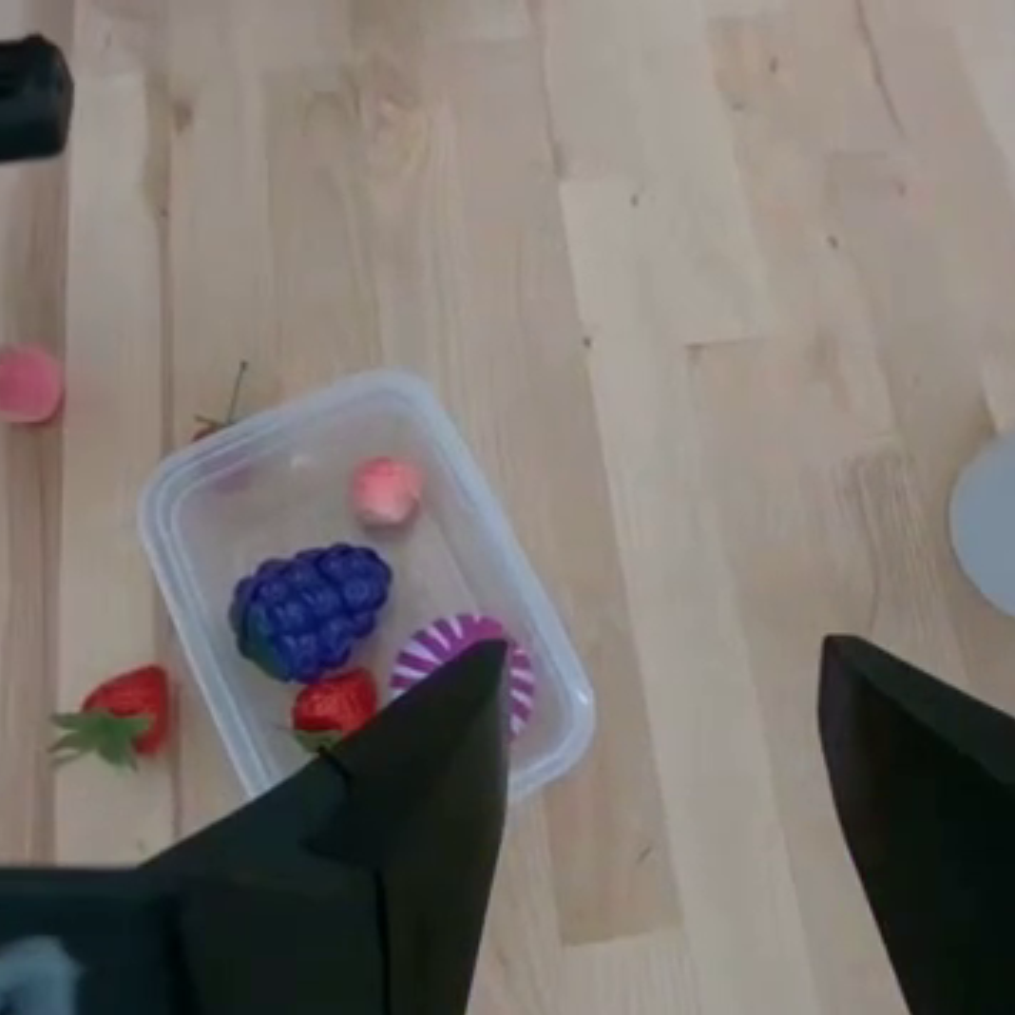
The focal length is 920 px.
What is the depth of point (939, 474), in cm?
42.5
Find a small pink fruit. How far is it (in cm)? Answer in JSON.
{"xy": [21, 372], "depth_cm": 38.4}
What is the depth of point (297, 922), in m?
0.047
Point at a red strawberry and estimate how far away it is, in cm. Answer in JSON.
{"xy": [118, 728], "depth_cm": 33.5}
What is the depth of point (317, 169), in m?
0.451
